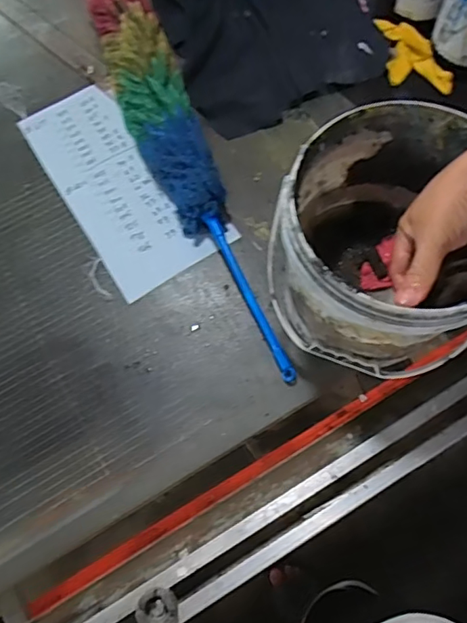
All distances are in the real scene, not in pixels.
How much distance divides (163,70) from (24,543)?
630mm

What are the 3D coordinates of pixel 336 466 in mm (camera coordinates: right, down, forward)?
(112, 169, 567)

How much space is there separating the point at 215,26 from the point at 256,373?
0.543m

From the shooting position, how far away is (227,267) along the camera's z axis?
68.1 centimetres

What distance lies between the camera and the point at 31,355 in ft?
2.124

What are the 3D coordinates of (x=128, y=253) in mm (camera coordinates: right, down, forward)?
(-137, -75, 691)

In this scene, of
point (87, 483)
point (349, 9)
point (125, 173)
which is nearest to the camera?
point (87, 483)

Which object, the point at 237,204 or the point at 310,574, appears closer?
the point at 237,204

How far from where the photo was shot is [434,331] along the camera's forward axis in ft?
1.564

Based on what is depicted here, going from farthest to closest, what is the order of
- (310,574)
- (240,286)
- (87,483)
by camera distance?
(310,574), (240,286), (87,483)

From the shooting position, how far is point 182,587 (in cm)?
52.3

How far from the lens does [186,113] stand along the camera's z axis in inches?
28.50

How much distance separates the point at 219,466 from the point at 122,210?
32.13 inches

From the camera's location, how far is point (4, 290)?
2.212 feet

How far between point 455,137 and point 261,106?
1.022ft

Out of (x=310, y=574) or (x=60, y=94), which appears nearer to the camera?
(x=60, y=94)

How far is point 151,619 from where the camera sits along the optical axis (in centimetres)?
49.1

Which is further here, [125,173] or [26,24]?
[26,24]

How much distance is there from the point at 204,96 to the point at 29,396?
0.478m

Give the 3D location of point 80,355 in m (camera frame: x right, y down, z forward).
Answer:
(-0.190, 0.055, 0.646)

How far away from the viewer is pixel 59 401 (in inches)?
24.65

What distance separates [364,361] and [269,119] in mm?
388

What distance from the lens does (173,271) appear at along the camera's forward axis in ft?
2.249
